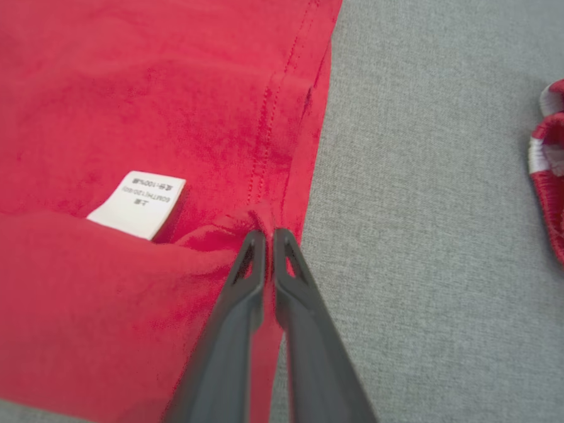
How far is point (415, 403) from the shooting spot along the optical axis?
141mm

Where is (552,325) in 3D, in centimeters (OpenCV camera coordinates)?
(13.9, 5.9, 16.5)

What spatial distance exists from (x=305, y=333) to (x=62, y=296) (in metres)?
0.092

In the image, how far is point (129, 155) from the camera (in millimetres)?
135

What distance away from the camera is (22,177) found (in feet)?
0.405

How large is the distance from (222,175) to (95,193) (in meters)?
0.056

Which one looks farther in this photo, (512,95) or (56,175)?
(512,95)

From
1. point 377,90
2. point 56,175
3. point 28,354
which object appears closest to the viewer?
point 28,354

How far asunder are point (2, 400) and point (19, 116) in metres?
0.118

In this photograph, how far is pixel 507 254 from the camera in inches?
6.62

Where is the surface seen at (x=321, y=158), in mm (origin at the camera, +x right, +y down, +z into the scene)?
(20, -26, 158)

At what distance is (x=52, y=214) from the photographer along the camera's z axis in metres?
0.115

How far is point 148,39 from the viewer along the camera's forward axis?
15.0 centimetres

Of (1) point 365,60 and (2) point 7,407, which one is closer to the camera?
(2) point 7,407

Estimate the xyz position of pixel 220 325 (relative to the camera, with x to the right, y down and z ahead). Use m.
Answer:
(-0.013, 0.024, 0.064)

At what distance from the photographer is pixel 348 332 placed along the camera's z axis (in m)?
0.141

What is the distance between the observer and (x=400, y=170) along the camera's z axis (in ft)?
0.545

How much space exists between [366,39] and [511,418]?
0.212m

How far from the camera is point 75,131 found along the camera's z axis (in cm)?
13.1

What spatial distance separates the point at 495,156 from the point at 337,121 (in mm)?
95

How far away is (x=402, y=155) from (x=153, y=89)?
5.06 inches

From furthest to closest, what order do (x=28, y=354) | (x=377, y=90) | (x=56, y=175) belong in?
1. (x=377, y=90)
2. (x=56, y=175)
3. (x=28, y=354)

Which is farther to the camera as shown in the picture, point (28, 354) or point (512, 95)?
point (512, 95)
